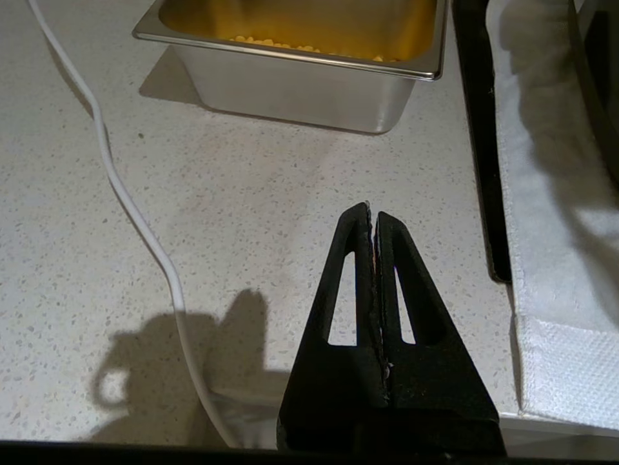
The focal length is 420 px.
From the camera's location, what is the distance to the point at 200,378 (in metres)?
0.275

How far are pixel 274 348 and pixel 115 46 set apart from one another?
38.8 cm

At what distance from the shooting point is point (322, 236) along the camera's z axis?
1.126ft

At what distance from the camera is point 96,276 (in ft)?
1.044

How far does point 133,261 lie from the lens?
1.067ft

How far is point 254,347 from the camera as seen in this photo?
29.0 centimetres

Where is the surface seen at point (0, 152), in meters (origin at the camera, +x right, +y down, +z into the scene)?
(-0.277, -0.071, 0.385)

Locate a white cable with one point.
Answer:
(138, 220)

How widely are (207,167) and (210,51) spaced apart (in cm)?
9.6

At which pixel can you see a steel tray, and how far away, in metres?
[301, 84], 0.360 metres

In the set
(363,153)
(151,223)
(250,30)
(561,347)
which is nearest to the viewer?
(561,347)

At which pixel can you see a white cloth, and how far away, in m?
(590, 310), 0.305 m

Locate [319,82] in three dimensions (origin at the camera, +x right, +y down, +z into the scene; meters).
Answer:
(0.009, -0.125, 0.352)

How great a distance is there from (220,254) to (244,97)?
15.7 cm

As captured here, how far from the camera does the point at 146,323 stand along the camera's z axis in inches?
11.74

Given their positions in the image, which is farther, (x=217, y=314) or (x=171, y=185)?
(x=171, y=185)

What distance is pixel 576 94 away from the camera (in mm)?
436

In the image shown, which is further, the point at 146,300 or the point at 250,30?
the point at 250,30

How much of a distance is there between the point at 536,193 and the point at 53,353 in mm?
402

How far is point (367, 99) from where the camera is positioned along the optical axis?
360 mm
